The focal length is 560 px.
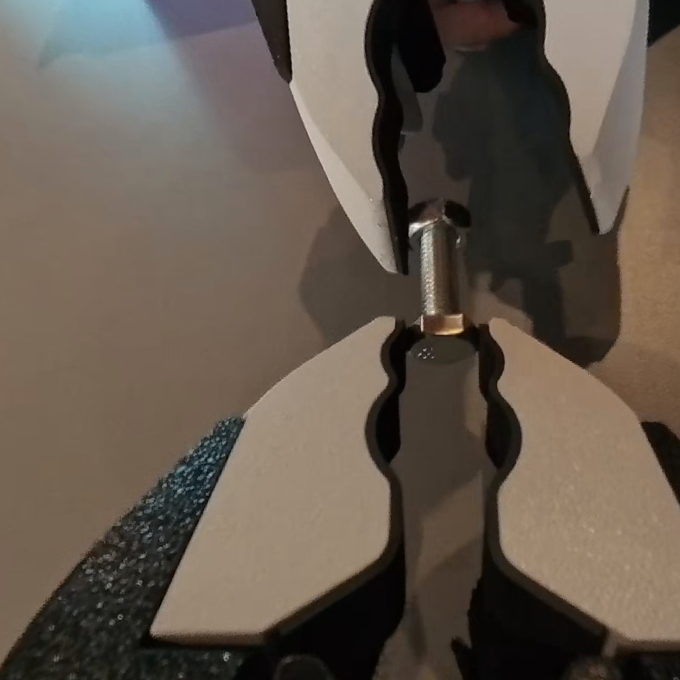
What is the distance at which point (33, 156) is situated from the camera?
12.28 inches

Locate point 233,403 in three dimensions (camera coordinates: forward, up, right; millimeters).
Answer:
(195, -22, -32)

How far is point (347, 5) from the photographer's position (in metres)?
0.145

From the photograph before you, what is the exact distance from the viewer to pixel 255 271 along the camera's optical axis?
0.720 ft

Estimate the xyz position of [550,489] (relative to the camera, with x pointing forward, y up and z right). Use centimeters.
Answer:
(7.7, -2.2, 3.1)

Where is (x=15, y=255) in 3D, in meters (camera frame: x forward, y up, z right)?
(0.278, 0.035, -0.135)

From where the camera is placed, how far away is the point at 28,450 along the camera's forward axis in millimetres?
219

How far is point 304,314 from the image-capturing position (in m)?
0.201

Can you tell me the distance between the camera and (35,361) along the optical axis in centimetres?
24.0

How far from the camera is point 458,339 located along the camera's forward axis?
0.430ft

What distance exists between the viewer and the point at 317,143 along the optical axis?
0.155 meters

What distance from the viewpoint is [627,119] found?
0.124 meters
